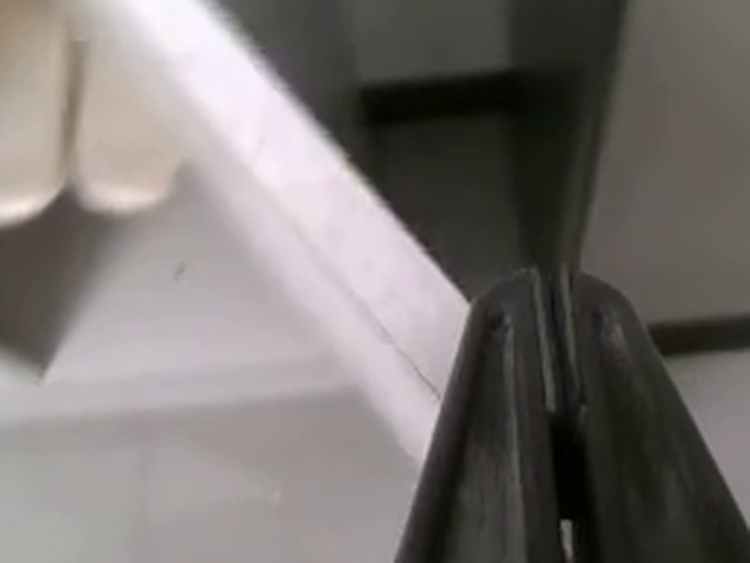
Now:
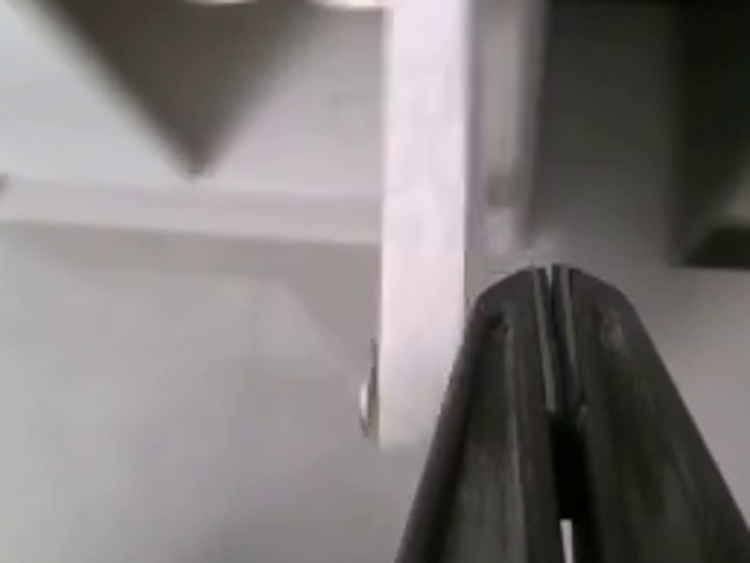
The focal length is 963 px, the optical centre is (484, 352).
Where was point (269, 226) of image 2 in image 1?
[139, 398]
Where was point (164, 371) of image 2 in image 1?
[56, 562]
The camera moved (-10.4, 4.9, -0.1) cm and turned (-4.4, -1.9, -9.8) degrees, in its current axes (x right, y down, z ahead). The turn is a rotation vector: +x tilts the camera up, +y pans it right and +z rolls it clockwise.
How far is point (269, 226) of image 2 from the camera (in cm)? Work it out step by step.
Match in image 1: (139, 398)
Lens distortion: small
Without the rotation = (139, 398) rotated by (4.4, 1.9, 9.8) degrees = (177, 268)
Disparity in x = 177 − 269 = -92 px
Pixels from centre = 177 − 484 = -307 px
Depth = (focal length × move right − pixels from centre × move ahead) / disparity = (963 × (-10.4) − (-307) × (-0.1)) / (-92) = (-10015.2 − 30.7) / (-92) = -10045.9 / (-92) = 109.2 cm
